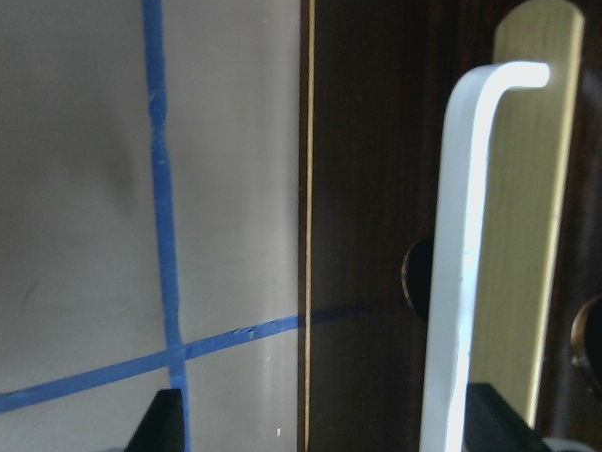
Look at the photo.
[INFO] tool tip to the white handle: 111 mm
